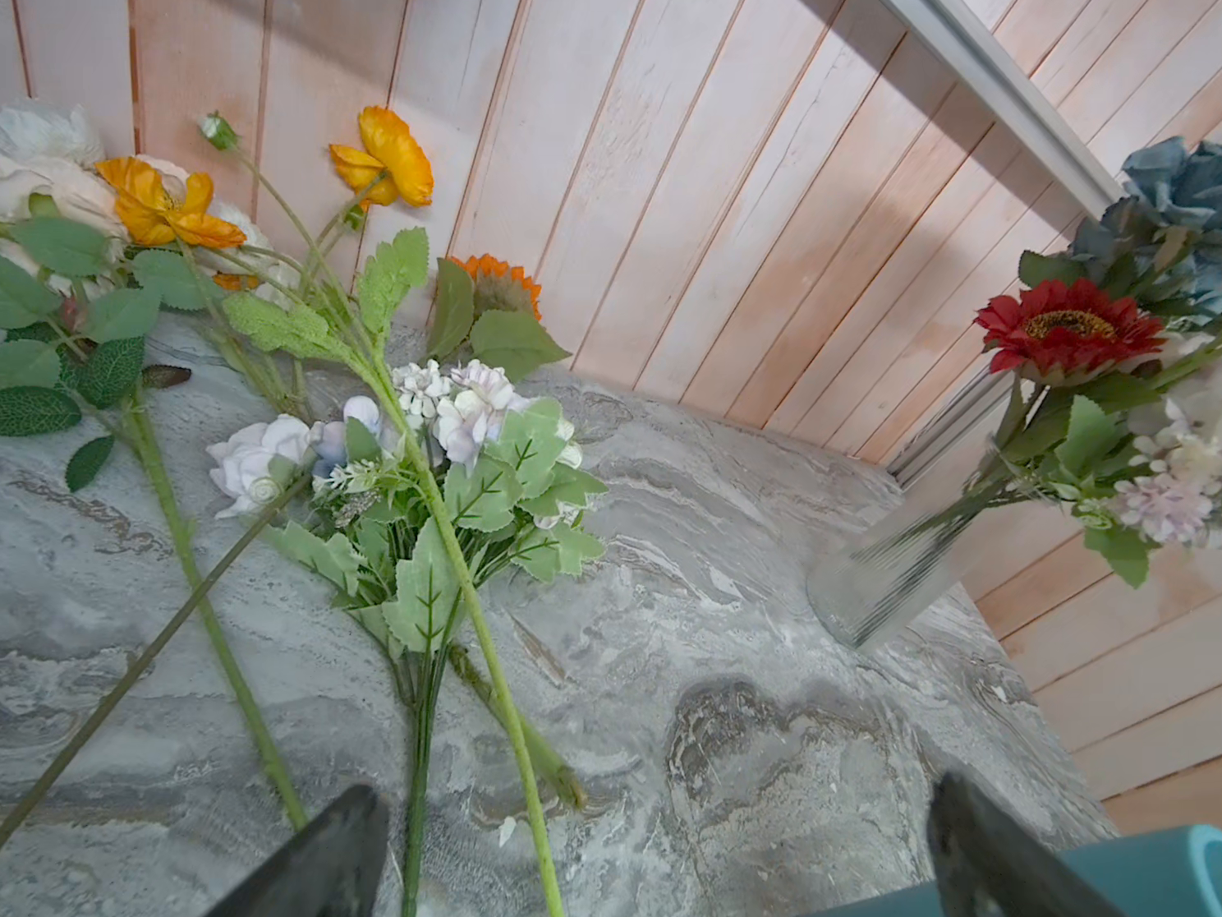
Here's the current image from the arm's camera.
To remove the blue hydrangea from the shot by discarding one half, left or right, which half goes?
Answer: Right
If this photo were printed as a transparency, would the blue hydrangea appear on the left or right when viewed face-down?
Answer: Left
Starting at the middle of the photo, does the path to the red bloom head away from or towards the left border?
Answer: Away from
Tearing strips off a print of this image starting at its bottom, which of the red bloom or the blue hydrangea is torn away first?
Answer: The red bloom
